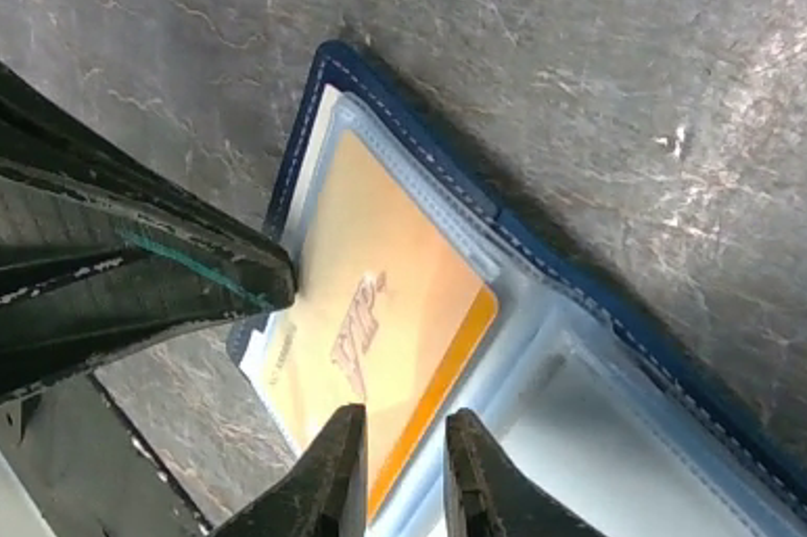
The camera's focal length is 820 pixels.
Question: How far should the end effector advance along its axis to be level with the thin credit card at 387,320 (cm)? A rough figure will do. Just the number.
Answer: 3

